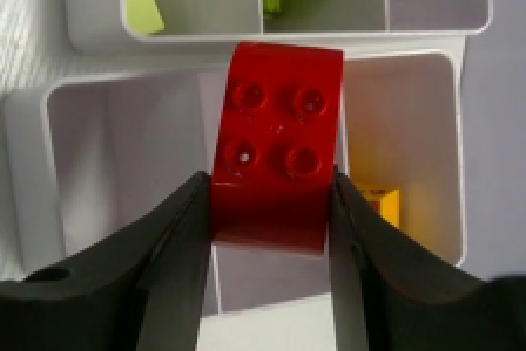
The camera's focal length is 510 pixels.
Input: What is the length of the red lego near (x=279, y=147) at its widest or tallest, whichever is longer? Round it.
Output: About 0.06 m, I think.
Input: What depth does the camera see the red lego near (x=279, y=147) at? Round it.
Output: It's roughly 0.13 m from the lens.
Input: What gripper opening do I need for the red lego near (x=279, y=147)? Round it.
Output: Roughly 0.03 m.
